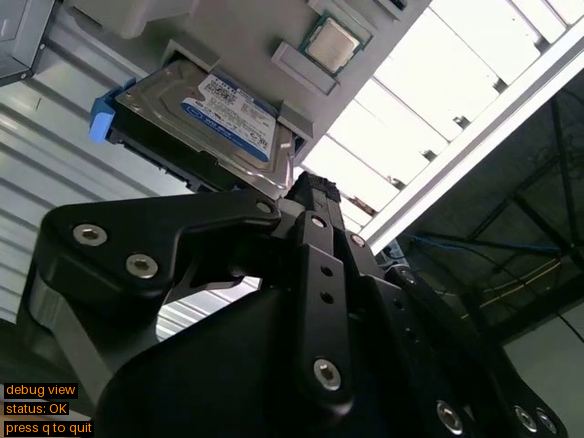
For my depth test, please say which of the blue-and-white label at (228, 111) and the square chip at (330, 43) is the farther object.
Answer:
The square chip
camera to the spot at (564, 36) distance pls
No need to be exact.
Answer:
0.28 meters
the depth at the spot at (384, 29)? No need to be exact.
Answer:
0.28 meters
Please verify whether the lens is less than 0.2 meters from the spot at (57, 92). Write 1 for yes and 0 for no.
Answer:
0
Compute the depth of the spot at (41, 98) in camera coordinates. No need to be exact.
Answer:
0.32 meters
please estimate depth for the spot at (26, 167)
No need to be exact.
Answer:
0.36 meters
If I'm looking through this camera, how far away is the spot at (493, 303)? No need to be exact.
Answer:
1.52 meters
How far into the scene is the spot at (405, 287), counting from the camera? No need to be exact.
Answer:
0.11 meters
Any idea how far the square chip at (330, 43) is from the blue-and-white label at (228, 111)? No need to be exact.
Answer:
0.10 meters
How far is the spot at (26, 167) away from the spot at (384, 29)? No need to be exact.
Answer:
0.36 meters
